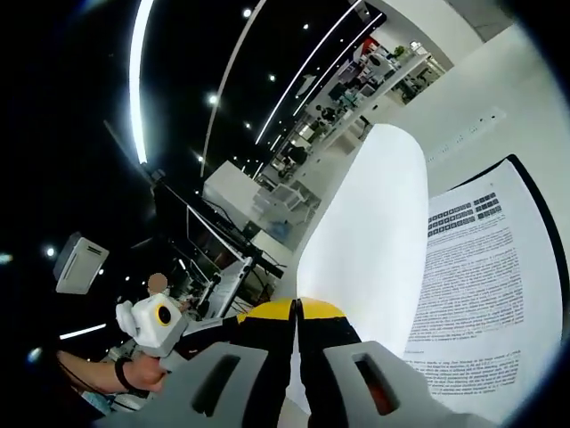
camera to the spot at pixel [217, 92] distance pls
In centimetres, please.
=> 247.7 cm
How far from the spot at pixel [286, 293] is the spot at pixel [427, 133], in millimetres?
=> 589 mm
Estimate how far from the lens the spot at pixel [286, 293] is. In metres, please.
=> 0.497 m
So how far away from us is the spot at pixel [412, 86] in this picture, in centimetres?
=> 260.2 cm
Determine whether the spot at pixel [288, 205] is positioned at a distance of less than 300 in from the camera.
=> yes
